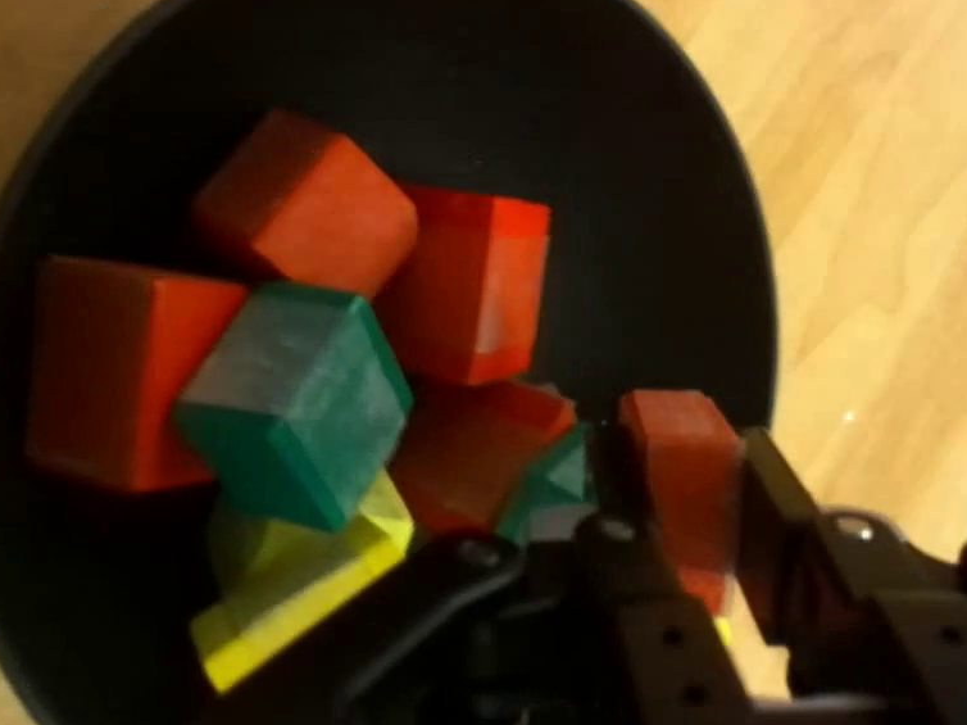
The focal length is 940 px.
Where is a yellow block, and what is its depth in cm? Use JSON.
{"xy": [294, 571], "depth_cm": 18.0}
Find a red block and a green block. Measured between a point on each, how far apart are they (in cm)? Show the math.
Red block: at (305, 214), depth ≈ 17.7 cm
Green block: at (294, 404), depth ≈ 15.8 cm
Offset in the image plane ≈ 3.6 cm
Depth offset = 17.7 - 15.8 = 1.9 cm
Straight-line distance = √(offset in the image plane² + depth offset²) = √(3.6² + 1.9²) = 4.1 cm
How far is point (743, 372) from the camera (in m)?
0.24
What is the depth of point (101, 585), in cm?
17.6
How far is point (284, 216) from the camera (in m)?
0.17
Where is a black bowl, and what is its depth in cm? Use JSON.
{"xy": [471, 54], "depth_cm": 20.1}
